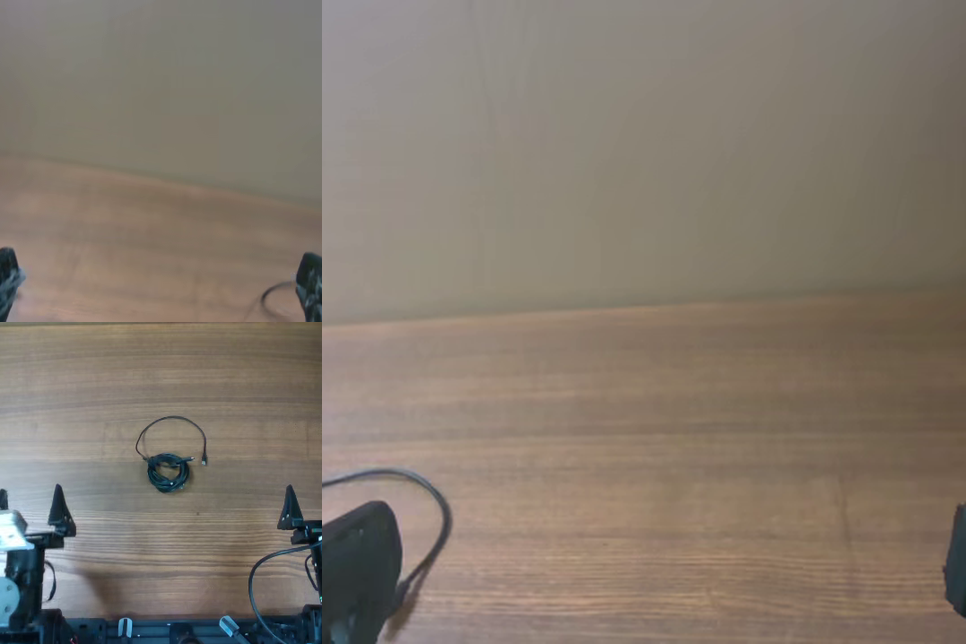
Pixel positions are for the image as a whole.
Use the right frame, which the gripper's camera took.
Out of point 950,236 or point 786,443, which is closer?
point 786,443

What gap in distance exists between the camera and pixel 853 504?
0.34m

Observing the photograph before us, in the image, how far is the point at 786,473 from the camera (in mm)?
371

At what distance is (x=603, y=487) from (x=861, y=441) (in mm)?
177

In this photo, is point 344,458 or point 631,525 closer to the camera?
point 631,525

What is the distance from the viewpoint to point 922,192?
22.12 inches

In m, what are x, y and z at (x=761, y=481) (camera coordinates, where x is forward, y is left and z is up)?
(0.365, -0.075, -0.102)

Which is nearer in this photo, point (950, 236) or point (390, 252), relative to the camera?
point (950, 236)

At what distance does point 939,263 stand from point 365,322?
25.46 inches

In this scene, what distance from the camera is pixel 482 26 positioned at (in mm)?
545

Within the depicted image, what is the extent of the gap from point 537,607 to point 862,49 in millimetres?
515

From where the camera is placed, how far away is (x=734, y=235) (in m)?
0.61

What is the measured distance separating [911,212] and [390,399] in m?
0.53

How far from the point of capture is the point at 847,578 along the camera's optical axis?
29.2 cm

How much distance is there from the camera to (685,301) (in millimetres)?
644

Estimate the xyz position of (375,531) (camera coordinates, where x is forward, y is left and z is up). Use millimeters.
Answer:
(89, 40, -31)

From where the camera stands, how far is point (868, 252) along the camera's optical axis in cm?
59.6
